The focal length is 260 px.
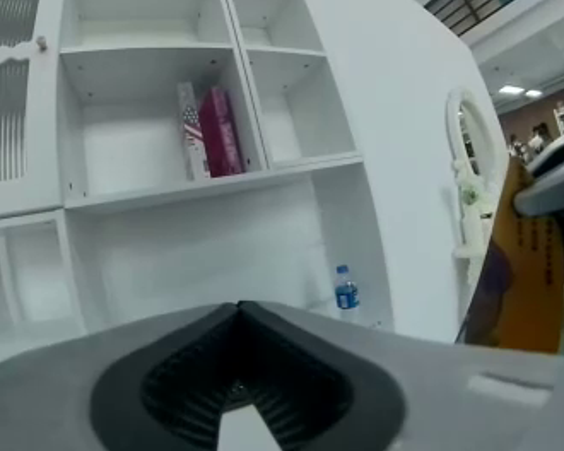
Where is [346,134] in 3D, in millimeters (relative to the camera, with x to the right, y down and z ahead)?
(179, -243, 670)

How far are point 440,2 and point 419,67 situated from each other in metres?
3.374

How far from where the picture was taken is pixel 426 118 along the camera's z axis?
1.197 meters

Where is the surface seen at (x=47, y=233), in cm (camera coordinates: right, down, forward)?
(-60.9, 4.5, 51.6)

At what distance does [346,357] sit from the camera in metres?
0.074

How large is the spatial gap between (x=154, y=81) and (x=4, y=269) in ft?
2.164

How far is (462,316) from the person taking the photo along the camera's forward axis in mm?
1293

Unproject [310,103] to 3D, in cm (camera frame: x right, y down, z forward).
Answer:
(9.7, -37.8, 75.0)

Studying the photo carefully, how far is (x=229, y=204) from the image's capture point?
767 millimetres

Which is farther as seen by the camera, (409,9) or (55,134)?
(409,9)

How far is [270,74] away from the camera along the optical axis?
66.4cm

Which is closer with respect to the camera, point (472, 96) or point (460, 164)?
point (460, 164)

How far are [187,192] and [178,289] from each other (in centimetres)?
34.8

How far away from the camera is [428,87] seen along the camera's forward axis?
1241 mm

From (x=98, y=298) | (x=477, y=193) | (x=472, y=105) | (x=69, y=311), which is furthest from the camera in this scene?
(x=472, y=105)

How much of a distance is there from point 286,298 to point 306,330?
2.582 ft

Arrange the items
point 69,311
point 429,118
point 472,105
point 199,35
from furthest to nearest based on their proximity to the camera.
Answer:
point 472,105 → point 429,118 → point 199,35 → point 69,311

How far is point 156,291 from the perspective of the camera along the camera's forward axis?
2.214 feet

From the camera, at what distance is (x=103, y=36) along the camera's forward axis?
1.742 feet

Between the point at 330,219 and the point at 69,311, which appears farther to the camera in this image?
the point at 330,219

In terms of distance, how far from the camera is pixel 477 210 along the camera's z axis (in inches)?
46.01

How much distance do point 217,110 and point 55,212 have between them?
0.410 metres

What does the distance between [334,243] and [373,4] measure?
1.335 meters
